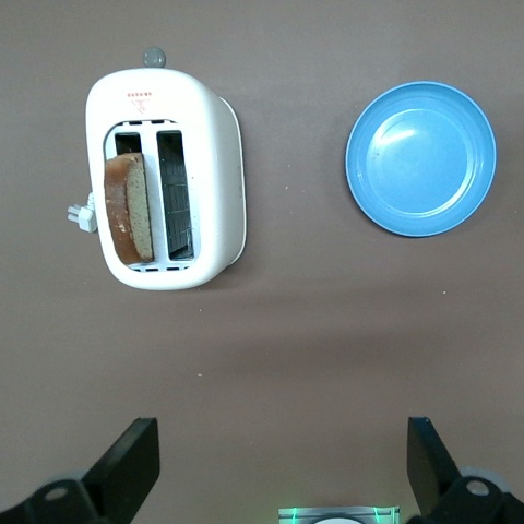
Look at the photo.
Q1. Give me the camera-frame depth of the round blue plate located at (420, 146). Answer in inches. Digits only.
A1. 22.2

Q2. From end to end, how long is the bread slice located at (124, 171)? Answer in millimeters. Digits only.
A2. 98

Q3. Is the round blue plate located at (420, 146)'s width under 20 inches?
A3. Yes

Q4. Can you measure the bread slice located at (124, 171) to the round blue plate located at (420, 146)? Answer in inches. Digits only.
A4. 14.7

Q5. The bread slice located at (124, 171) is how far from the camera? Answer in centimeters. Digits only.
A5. 37.4

